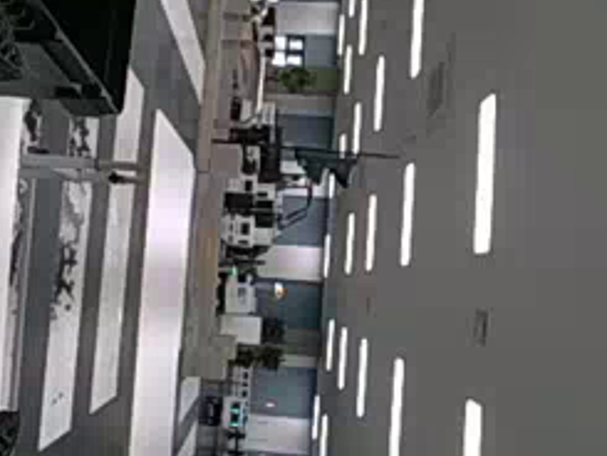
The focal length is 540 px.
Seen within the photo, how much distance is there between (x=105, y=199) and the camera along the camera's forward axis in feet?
10.266

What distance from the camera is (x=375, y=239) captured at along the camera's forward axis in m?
9.019

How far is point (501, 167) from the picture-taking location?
4381 mm

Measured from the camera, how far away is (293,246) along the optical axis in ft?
45.440

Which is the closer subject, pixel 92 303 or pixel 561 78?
pixel 92 303

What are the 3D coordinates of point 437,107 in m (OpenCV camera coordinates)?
(1.452, -1.331, 6.265)

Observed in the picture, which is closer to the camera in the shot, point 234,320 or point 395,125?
point 395,125

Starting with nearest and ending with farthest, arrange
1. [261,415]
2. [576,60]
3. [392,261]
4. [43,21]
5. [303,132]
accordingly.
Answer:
1. [43,21]
2. [576,60]
3. [392,261]
4. [261,415]
5. [303,132]

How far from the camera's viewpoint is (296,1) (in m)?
13.721

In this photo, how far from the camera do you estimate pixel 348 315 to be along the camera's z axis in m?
10.751

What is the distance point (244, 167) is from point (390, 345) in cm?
404.8

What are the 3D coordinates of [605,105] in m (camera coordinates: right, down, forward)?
(1.592, -0.652, 3.124)

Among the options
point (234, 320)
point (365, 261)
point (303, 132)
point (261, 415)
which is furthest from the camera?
point (303, 132)

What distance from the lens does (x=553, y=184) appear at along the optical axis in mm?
3565

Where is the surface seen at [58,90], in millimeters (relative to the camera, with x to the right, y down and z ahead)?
(-198, -112, 413)

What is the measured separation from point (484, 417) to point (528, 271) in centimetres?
123.1

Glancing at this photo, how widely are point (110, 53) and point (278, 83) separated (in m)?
13.436

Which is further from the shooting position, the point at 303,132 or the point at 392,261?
the point at 303,132

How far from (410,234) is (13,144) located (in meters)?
6.560

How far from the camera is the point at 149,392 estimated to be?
52.61 inches

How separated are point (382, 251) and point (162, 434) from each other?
707.9cm

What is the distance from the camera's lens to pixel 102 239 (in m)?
3.132

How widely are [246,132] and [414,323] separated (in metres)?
3.753
